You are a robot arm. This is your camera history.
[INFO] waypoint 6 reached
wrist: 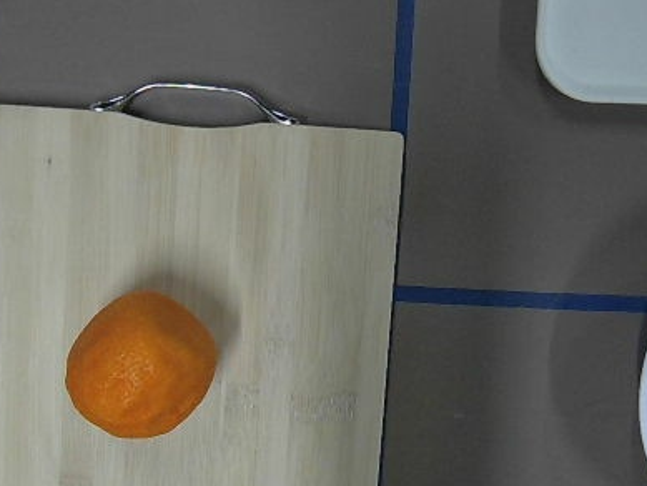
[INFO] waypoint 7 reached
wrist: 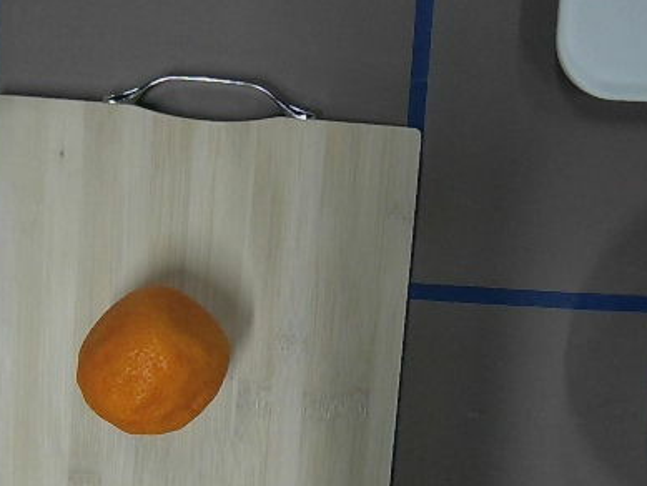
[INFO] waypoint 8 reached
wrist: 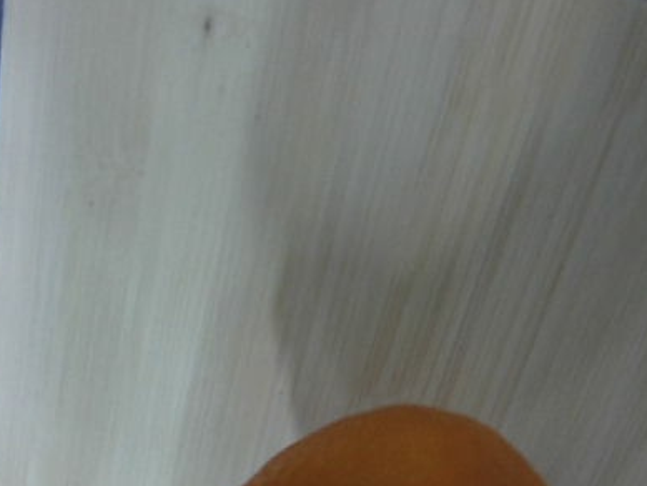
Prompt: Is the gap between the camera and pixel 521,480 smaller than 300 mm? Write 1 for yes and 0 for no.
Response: 1

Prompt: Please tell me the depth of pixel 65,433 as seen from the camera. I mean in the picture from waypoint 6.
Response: about 459 mm

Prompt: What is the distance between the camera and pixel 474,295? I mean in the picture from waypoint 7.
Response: about 457 mm

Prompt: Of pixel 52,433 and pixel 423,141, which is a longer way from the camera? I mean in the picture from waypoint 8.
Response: pixel 52,433

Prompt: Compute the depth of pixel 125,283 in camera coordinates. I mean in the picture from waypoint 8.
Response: about 181 mm

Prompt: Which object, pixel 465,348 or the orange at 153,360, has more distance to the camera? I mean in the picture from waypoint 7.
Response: pixel 465,348

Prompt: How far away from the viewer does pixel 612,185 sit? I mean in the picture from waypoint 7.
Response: about 451 mm

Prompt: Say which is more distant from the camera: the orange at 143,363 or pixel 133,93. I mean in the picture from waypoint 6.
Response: pixel 133,93

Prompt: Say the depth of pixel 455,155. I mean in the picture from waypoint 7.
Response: about 448 mm

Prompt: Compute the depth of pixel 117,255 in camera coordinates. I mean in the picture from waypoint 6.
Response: about 450 mm

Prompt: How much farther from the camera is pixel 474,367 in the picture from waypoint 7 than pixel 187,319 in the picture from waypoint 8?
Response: 281 mm

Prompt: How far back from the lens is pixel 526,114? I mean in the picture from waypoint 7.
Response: about 446 mm

